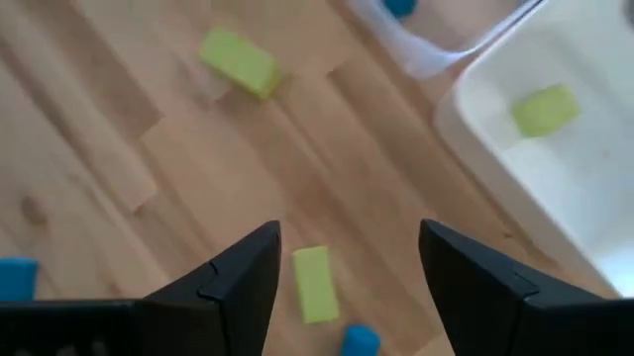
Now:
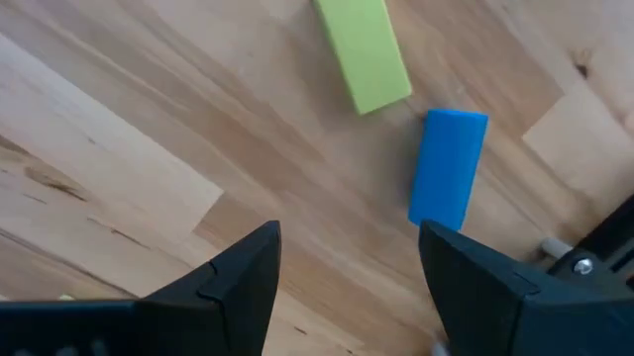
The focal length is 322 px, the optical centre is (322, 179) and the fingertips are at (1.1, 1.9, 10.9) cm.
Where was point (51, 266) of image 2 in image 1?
out of view
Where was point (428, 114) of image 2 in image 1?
[348, 328]
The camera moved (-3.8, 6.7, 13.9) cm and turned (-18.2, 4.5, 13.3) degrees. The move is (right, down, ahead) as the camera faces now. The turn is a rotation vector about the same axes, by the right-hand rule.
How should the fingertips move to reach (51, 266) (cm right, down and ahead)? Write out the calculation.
In image 1: out of view, so can't triangulate
Depth by eye ~ 18.3 cm
Right of the camera ~ -15.7 cm
Down from the camera ~ 5.1 cm
Offset = (right, down, depth) - fingertips = (-15.7, 5.1, 18.3) - (1.1, 1.9, 10.9) = (-16.8, 3.2, 7.4) cm
Between the fingers? no
